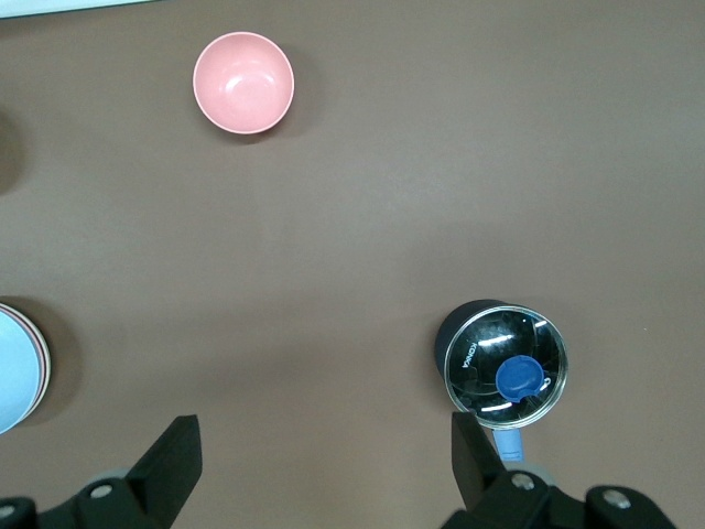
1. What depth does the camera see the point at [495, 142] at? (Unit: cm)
63.4 cm
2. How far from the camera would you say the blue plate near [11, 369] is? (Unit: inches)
24.3 in
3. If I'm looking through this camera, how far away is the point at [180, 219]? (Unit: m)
0.634 m
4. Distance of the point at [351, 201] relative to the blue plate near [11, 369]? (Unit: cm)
55.6 cm
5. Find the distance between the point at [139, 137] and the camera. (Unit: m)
0.622 m
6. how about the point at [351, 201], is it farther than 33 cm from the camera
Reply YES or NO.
YES
